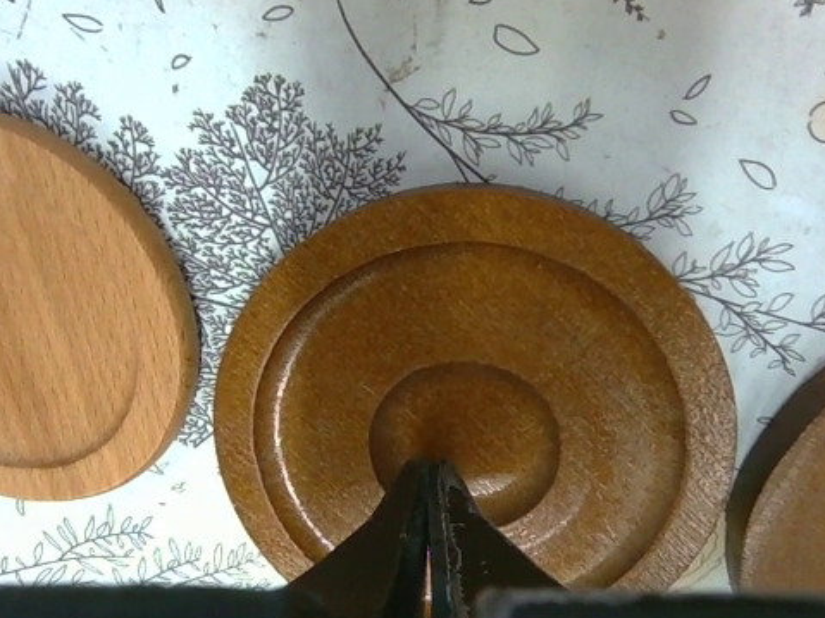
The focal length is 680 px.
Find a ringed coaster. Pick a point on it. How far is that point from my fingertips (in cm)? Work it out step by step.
Where the fingertips would meet: pixel (430, 474), depth: about 14.9 cm
Ringed coaster: pixel (483, 329), depth: about 13.6 cm
Forward = object depth - fingertip depth = 13.6 - 14.9 = -1.3 cm
Right of the fingertips: about 1.1 cm
Down from the fingertips: about -3.1 cm
Distance = sqrt(forward^2 + right^2 + down^2) = sqrt((-1.3)^2 + 1.1^2 + (-3.1)^2) = 3.5 cm
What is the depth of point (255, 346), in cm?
14.0
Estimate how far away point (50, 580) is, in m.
0.183
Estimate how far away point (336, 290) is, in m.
0.134
